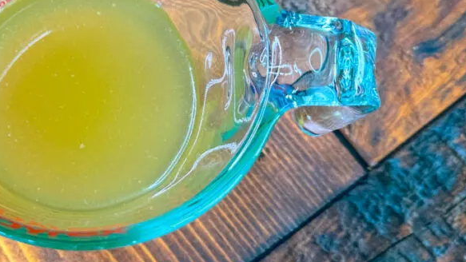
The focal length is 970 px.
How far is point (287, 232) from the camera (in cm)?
33.9
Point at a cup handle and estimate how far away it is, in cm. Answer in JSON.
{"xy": [322, 71], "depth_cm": 28.1}
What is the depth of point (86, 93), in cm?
31.9
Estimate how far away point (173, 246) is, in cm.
33.7
